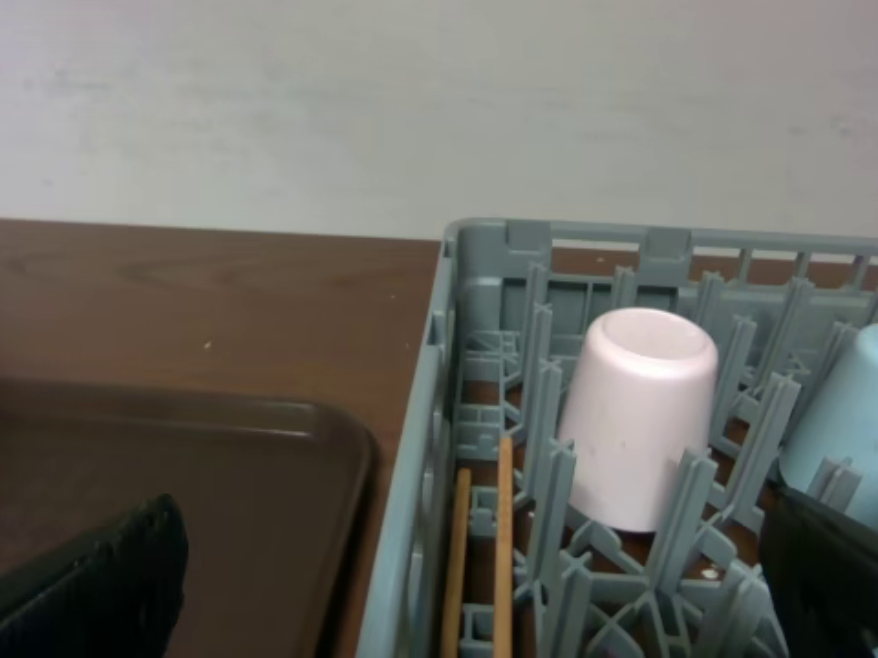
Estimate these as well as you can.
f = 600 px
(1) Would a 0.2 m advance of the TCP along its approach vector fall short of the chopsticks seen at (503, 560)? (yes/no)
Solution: no
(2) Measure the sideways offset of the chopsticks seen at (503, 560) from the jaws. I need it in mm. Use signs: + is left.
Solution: -19
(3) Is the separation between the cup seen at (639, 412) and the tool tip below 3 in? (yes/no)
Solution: no
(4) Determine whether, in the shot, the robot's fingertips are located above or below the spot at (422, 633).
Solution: above
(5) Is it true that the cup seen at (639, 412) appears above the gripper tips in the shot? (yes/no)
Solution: yes
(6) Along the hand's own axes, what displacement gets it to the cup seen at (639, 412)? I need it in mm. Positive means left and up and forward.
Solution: [-73, -62, 136]
